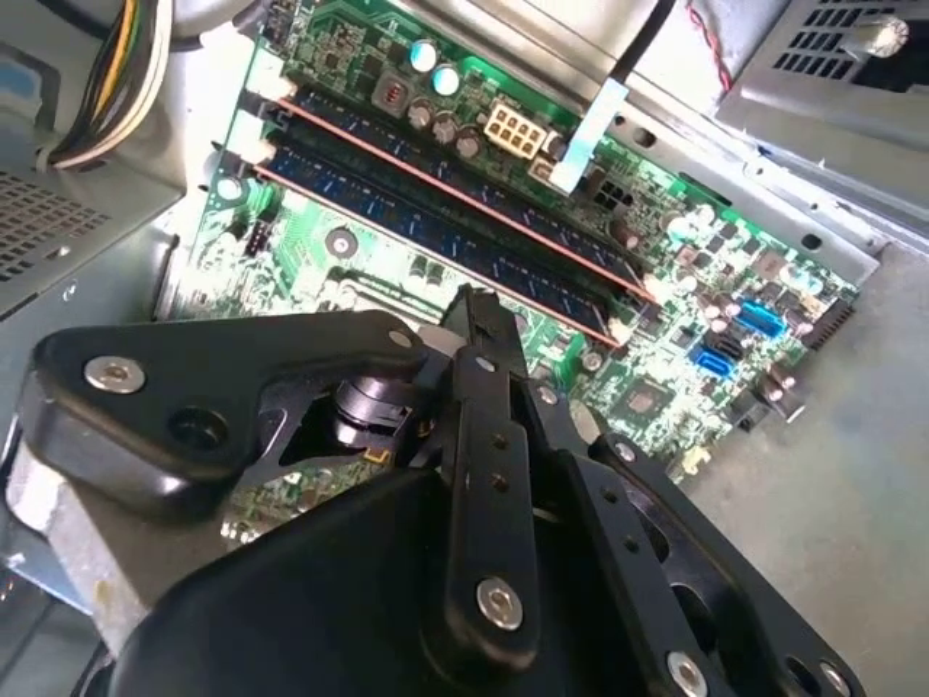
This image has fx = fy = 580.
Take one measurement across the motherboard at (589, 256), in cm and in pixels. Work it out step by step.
Actual size ≈ 24.2 cm
Edge pixels: (228, 142), (829, 333)
Size in the image = √((829 - 228)² + (333 - 142)²) = 631 px
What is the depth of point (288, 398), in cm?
9.0
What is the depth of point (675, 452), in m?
0.27
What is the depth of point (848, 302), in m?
0.23
